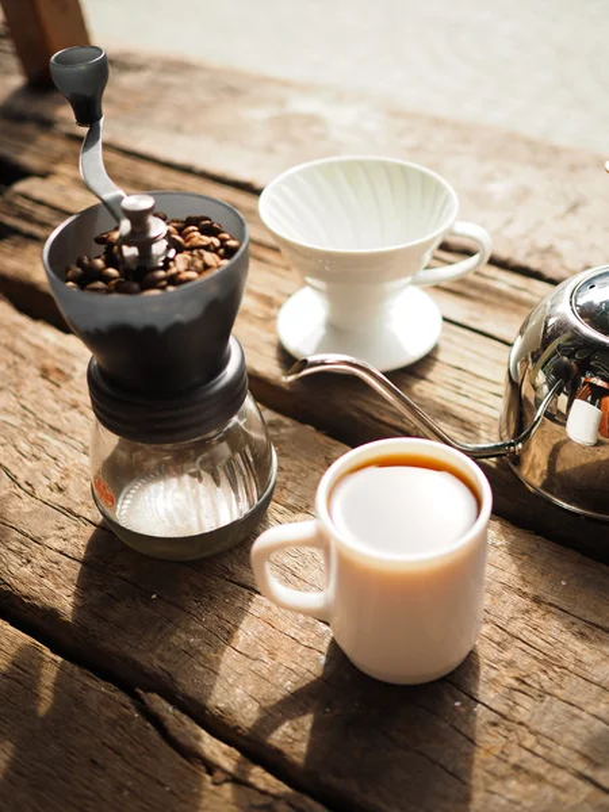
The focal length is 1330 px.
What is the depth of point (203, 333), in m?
0.595
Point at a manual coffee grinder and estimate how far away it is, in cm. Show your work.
Location: (161, 359)
Opposite edges: (88, 46), (206, 554)
Apparent size = √((206 - 88)² + (554 - 46)²) = 522 px
Physical size ≈ 24.2 cm
Depth = focal length × physical size / apparent size = 1330 × 24.2 / 522 = 61.7 cm
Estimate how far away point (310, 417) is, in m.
0.771
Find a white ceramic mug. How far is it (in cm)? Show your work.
Location: (387, 586)
Opposite edges: (317, 489), (460, 659)
Apparent size = √((460 - 317)² + (659 - 489)²) = 222 px
Physical size ≈ 9.7 cm
Depth = focal length × physical size / apparent size = 1330 × 9.7 / 222 = 58.1 cm
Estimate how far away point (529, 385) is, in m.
0.676
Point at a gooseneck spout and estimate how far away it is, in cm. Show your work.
Location: (412, 408)
Opposite edges: (295, 364), (525, 440)
Apparent size = √((525 - 295)² + (440 - 364)²) = 242 px
Physical size ≈ 12.5 cm
Depth = focal length × physical size / apparent size = 1330 × 12.5 / 242 = 68.7 cm
